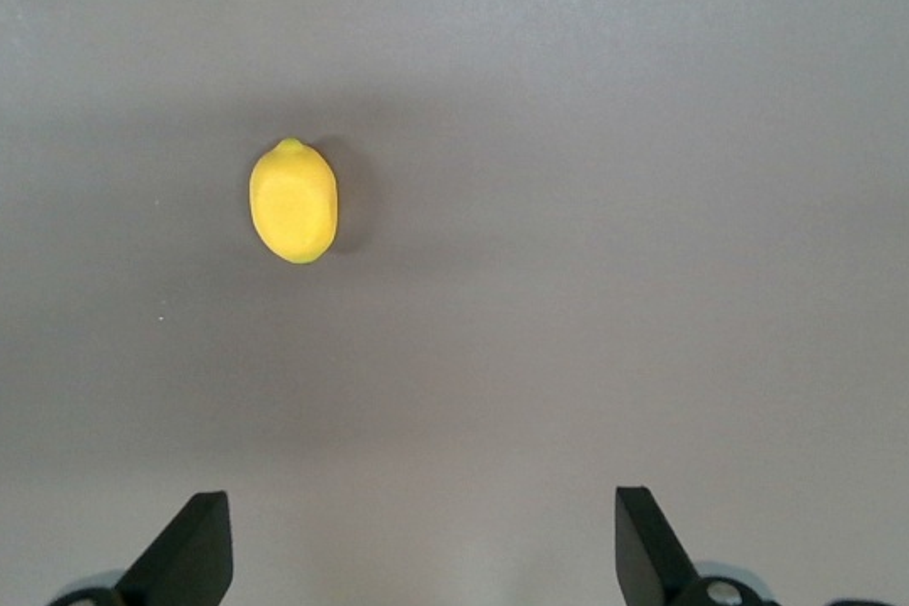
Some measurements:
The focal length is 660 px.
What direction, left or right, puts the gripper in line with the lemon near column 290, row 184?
Left

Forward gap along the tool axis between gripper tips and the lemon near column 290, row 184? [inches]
Approx. 11.9 inches

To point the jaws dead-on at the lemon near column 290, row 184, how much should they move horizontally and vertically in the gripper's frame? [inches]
Left: 4.3 inches / up: 3.1 inches

